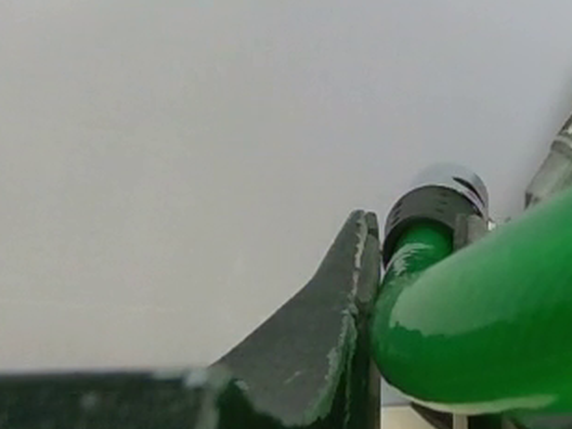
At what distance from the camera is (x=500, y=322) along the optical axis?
0.07m

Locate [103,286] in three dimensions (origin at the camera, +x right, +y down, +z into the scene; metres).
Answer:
(-0.152, 0.059, 0.731)

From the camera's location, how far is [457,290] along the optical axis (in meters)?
0.08

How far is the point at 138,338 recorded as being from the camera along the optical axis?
2.536 ft

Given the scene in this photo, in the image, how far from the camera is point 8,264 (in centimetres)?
68.0

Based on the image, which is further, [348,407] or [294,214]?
[294,214]

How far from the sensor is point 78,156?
67.3cm

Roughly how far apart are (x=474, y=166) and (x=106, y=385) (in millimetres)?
911

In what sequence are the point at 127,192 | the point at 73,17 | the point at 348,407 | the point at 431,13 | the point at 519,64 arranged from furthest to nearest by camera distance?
1. the point at 519,64
2. the point at 431,13
3. the point at 127,192
4. the point at 73,17
5. the point at 348,407

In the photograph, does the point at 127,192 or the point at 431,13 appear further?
the point at 431,13

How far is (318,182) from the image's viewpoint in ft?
2.65

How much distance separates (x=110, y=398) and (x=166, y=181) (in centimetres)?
69.2

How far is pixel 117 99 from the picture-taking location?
2.198ft

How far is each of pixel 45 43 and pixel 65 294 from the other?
8.42 inches

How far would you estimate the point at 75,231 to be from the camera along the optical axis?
69.8cm

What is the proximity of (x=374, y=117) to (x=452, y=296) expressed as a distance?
0.75 meters

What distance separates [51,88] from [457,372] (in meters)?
0.60

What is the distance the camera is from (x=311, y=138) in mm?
784

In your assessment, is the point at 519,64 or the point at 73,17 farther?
the point at 519,64

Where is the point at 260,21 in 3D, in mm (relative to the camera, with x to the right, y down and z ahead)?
(-21, -170, 704)

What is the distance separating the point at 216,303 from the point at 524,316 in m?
0.74

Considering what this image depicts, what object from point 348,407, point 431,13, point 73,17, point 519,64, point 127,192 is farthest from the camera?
point 519,64

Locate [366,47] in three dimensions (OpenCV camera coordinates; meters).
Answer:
(0.080, -0.163, 0.773)
